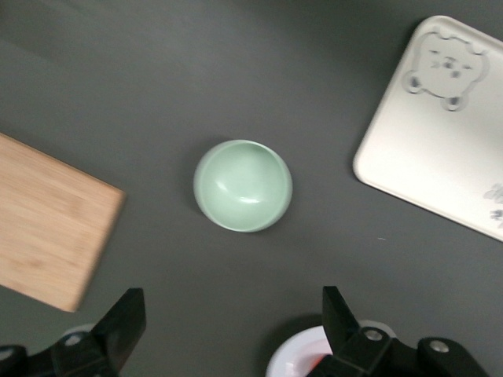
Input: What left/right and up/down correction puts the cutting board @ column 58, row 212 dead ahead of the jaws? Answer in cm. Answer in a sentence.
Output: The lateral and vertical move bringing the gripper in line with the cutting board @ column 58, row 212 is 30.6 cm left and 0.0 cm up.
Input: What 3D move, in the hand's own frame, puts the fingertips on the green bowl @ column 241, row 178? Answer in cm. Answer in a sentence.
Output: In the end effector's own frame, reaching the green bowl @ column 241, row 178 takes a move of 1.0 cm left, 5.5 cm up and 33.0 cm forward.
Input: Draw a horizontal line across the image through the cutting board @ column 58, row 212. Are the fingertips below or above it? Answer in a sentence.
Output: In the image, the fingertips are below the cutting board @ column 58, row 212.
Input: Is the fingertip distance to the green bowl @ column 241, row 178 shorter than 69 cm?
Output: yes
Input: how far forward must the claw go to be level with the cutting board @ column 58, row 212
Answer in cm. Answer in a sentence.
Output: The along-axis distance from the fingertips to the cutting board @ column 58, row 212 works out to 32.5 cm.
